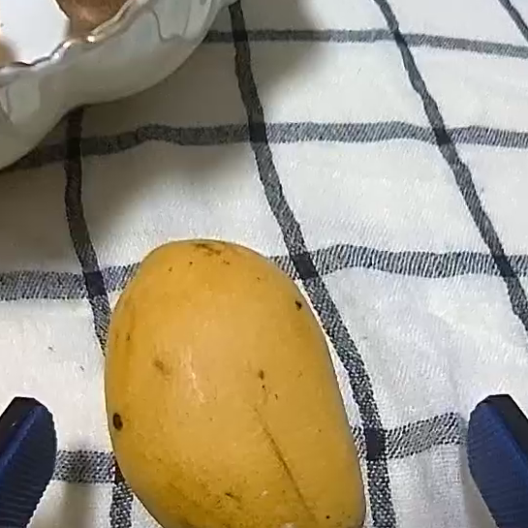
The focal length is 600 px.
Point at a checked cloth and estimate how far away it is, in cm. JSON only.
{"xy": [409, 119], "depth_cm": 19.7}
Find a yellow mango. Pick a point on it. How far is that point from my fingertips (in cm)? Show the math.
Where the fingertips would meet: pixel (265, 402), depth ≈ 12.9 cm
Yellow mango: pixel (232, 443), depth ≈ 10.6 cm
Ahead = object depth - fingertip depth = 10.6 - 12.9 = -2.3 cm
Right of the fingertips ≈ -0.6 cm
Down from the fingertips ≈ 0.1 cm
Straight-line distance = sqrt(ahead^2 + right^2 + down^2) = sqrt((-2.3)^2 + (-0.6)^2 + 0.1^2) = 2.4 cm
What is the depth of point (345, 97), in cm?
20.3
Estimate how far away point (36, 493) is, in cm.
10.0
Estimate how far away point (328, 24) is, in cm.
22.6
